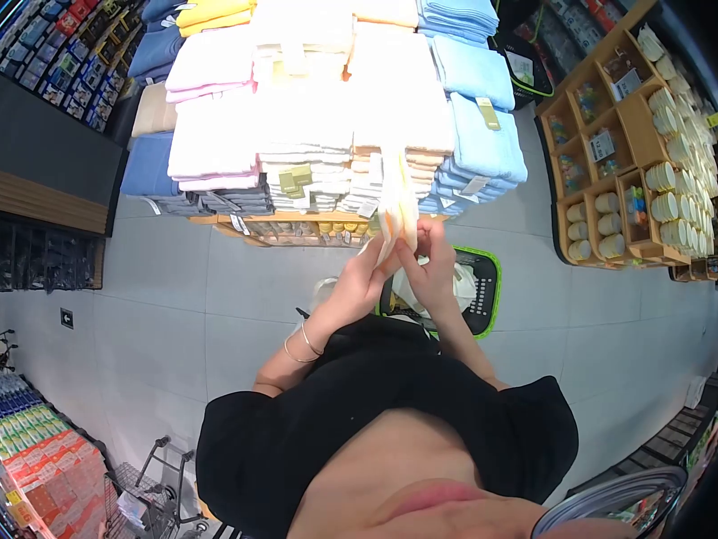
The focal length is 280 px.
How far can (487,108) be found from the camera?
1.554ft

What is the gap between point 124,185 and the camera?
0.50 m

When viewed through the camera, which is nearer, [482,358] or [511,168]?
[482,358]

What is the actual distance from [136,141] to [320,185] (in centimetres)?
55.3

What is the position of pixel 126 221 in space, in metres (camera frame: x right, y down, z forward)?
(-1.668, -0.353, 1.443)

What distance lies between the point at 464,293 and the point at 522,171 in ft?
2.69

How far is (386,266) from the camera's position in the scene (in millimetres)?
371

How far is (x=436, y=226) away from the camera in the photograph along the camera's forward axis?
12.79 inches

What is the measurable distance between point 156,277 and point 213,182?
5.032 feet

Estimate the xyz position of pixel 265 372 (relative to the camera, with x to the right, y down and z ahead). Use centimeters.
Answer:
(-14.5, 16.4, 39.7)

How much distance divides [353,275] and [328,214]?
55.0 centimetres

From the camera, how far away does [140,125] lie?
507mm

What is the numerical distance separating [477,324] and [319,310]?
3.398 feet

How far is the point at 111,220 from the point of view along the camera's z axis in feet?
4.80

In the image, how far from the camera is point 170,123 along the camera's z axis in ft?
1.71

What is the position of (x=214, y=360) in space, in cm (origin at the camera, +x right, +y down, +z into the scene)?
(-88.3, 56.7, 146.8)

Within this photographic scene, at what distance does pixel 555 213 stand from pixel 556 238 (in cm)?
17.1

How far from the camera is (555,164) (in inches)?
60.06

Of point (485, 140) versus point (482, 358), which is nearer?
point (482, 358)

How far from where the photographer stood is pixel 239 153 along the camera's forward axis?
0.47 m
